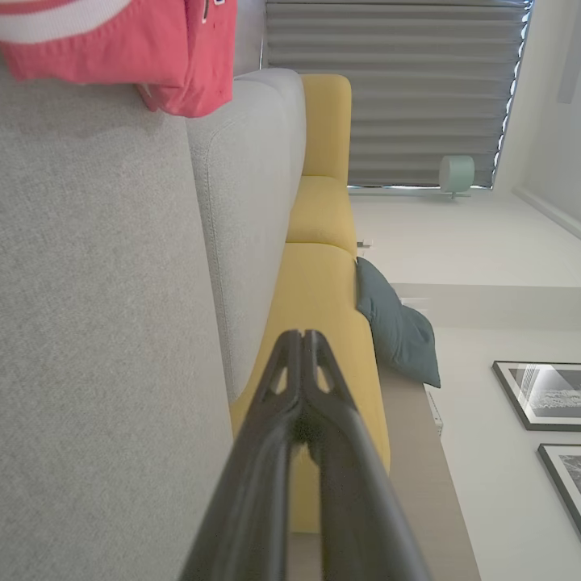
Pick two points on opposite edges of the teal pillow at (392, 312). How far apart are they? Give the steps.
Physical size ≈ 45.8 cm
Opposite edges: (375, 268), (419, 381)
Size in the image = √((419 - 375)² + (381 - 268)²) = 121 px
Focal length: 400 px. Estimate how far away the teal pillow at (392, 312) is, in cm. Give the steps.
Depth = focal length × physical size / size in the image = 400 × 45.8 / 121 = 151.4 cm
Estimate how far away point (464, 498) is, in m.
1.31
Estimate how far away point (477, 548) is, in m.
1.17
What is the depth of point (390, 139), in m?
3.55
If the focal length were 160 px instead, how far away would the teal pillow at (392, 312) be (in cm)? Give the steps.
Depth = focal length × physical size / size in the image = 160 × 45.8 / 121 = 60.6 cm
